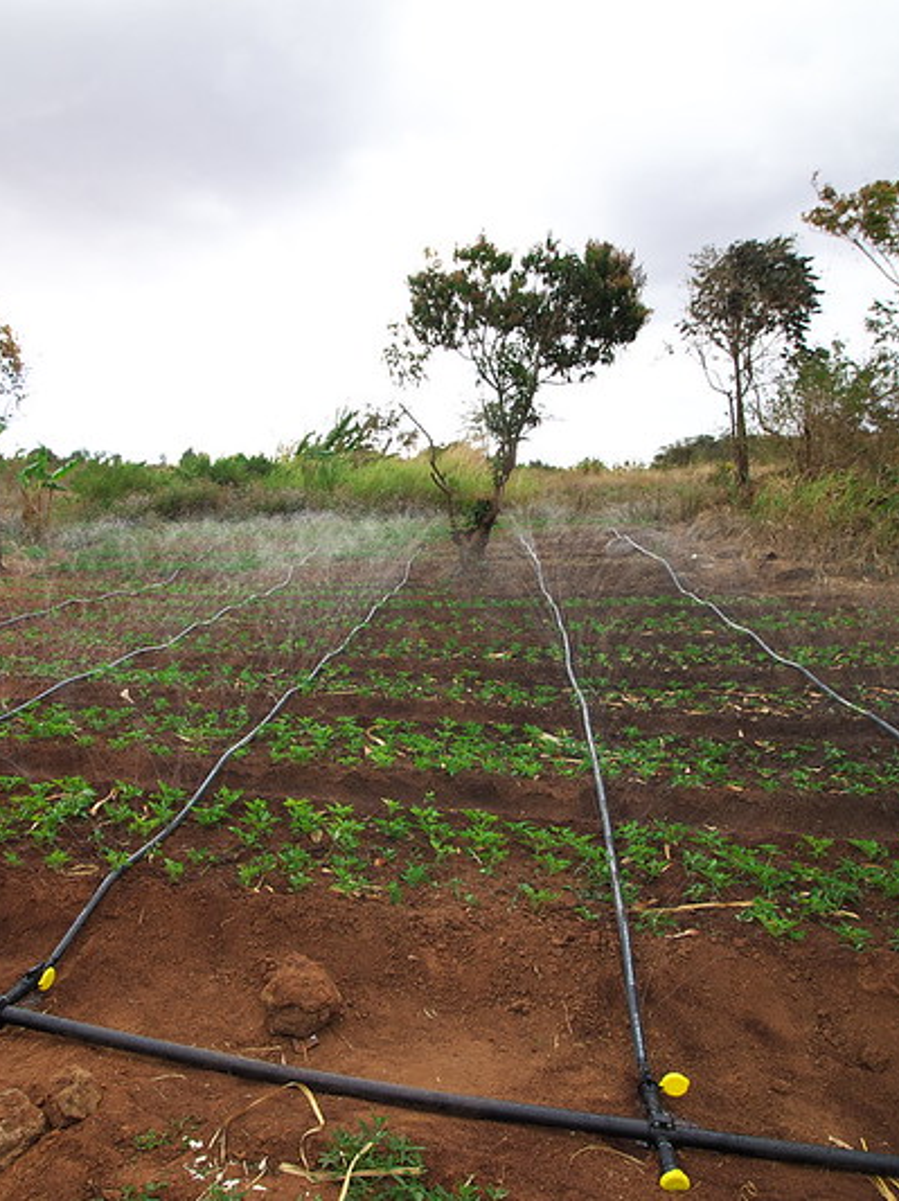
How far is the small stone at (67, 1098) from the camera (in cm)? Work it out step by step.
Opposite edges: (43, 1113), (100, 1084)
Actual size ≈ 14.8 cm
Apparent size = √((100 - 43)² + (1113 - 1084)²) = 64 px
Focal length ≈ 800 px
Depth = focal length · actual size / apparent size = 800 · 14.8 / 64 = 185.0 cm
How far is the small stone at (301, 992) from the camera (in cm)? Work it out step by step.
Opposite edges: (300, 954), (300, 1040)
Actual size ≈ 23.4 cm
Apparent size = 1040 - 954 = 86 px
Depth = focal length · actual size / apparent size = 800 · 23.4 / 86 = 217.7 cm
